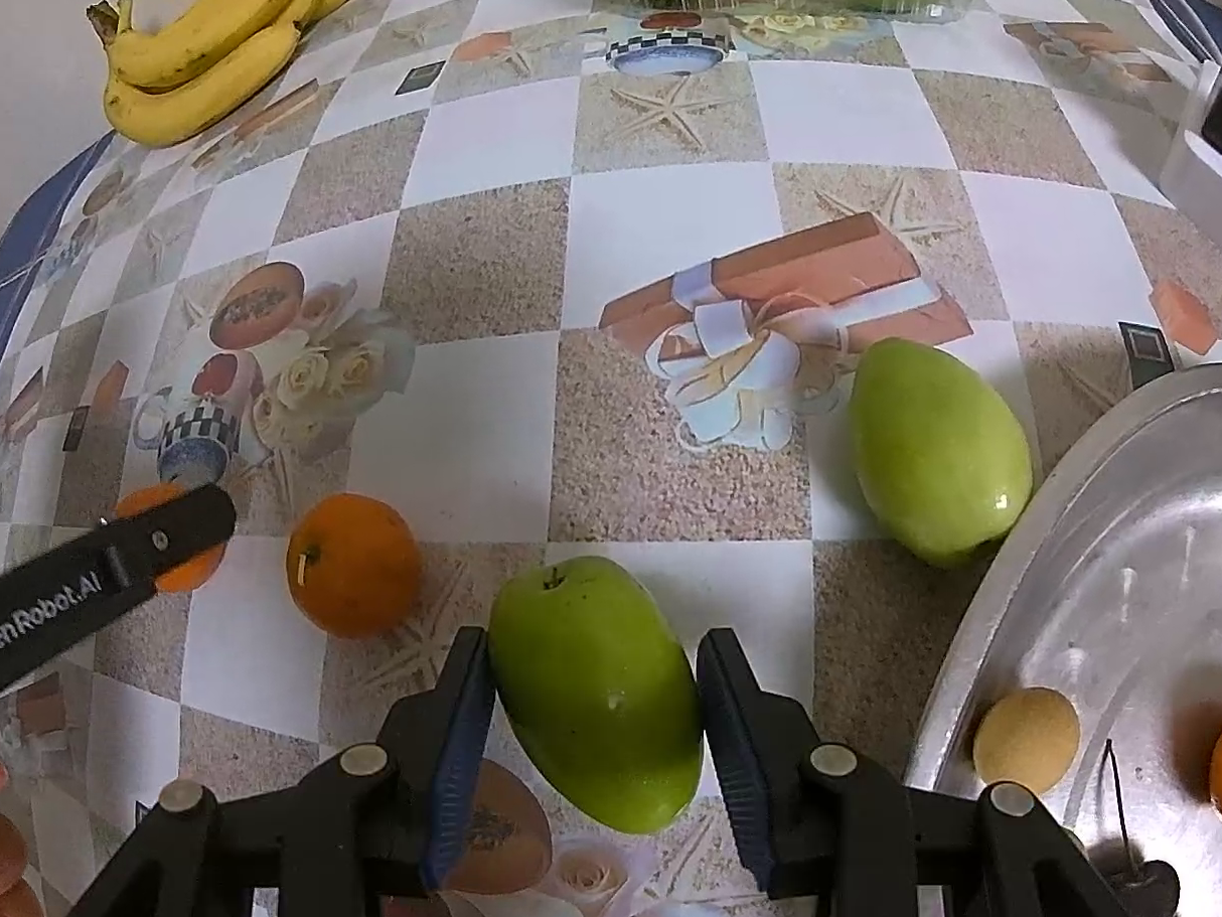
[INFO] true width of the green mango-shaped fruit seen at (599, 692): 3.5 cm
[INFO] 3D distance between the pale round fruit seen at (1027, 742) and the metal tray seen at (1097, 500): 5.5 cm
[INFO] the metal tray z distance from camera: 10.3 cm
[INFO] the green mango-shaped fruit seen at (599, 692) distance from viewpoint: 10.0 cm
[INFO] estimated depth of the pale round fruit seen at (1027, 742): 9.7 cm
